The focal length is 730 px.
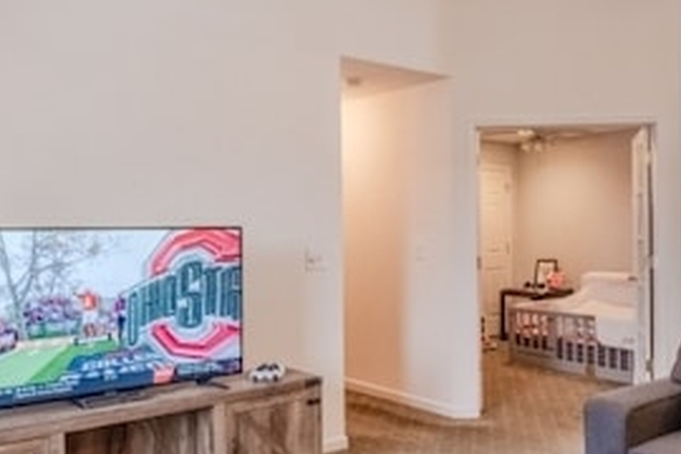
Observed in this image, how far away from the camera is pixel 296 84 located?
4.30 meters

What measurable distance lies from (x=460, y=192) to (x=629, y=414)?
245cm

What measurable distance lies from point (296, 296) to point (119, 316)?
4.05 ft

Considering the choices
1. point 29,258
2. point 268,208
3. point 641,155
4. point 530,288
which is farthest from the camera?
point 530,288

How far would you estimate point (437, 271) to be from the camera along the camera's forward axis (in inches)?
206

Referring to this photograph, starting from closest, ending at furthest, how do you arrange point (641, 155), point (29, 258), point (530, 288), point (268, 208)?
point (29, 258) < point (268, 208) < point (641, 155) < point (530, 288)

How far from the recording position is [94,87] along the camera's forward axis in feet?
11.8

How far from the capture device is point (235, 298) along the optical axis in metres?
3.62

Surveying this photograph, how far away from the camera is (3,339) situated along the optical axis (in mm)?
2986

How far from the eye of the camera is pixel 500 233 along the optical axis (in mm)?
8863

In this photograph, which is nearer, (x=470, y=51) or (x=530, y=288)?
(x=470, y=51)

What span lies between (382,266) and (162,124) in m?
2.45

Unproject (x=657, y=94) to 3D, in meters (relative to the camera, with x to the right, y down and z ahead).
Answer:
(2.19, -0.91, 4.90)

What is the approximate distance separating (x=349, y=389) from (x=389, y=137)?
210cm

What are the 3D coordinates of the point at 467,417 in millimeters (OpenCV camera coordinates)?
(917, 1357, 5042)

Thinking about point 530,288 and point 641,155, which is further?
point 530,288

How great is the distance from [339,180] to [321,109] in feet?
1.42

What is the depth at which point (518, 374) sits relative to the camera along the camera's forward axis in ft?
21.6

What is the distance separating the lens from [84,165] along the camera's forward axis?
3559 millimetres

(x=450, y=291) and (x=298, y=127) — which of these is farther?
(x=450, y=291)

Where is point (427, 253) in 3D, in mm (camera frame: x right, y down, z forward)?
(655, 202, 5306)

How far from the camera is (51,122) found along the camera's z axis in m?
3.48

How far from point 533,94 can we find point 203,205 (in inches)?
99.9
